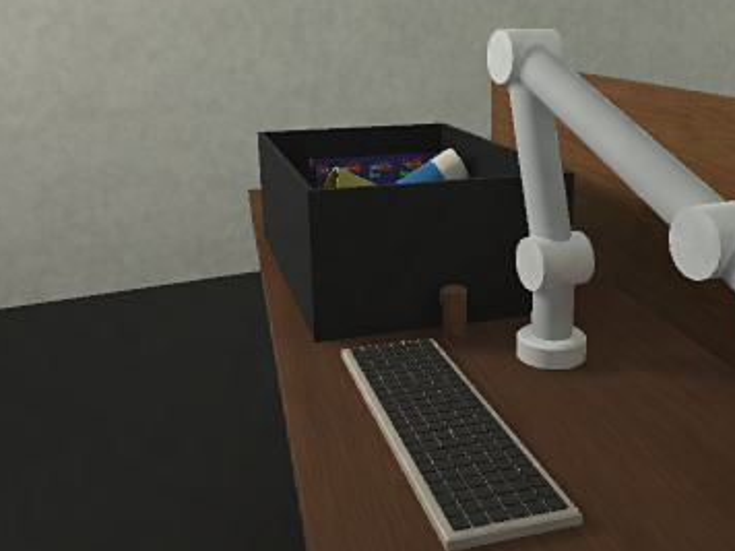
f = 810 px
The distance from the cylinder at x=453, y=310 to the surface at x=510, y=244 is 14cm.
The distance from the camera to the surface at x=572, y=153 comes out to 172cm.
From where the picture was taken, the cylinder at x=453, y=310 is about 115cm away.
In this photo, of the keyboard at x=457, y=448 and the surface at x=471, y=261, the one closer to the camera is the keyboard at x=457, y=448.
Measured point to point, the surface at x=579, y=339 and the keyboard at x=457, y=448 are 30cm apart.
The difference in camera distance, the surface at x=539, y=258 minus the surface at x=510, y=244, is -19cm.
